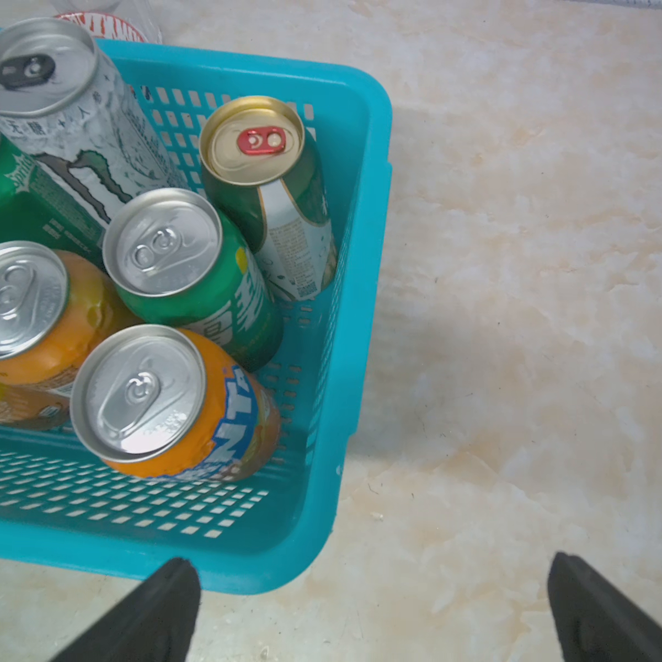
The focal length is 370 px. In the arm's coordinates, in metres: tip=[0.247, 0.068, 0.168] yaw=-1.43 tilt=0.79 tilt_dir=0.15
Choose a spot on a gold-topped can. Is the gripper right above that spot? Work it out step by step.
Gold-topped can: pixel (255, 142)
Spot straight below the gripper: (378, 514)
Gap right in the picture ≈ -0.063 m
Gap up in the picture ≈ 0.169 m
Picture right, in the arm's axes = (cos(yaw), sin(yaw)) = (cos(-1.43), sin(-1.43)) = (0.140, -0.990)
Picture up, in the arm's axes = (-sin(yaw), cos(yaw)) = (0.990, 0.140)
Move = gap right * picture right + gap up * picture up = -0.063 * (0.140, -0.990) + 0.169 * (0.990, 0.140) = (0.158, 0.086) m
Target = tip + move = (0.247, 0.068) + (0.158, 0.086) = (0.405, 0.154) m
Distance to move = sqrt(0.158^2 + 0.086^2) = 0.180 m
Lined up (within 0.02 m)? 0.180 >= 0.02, so no
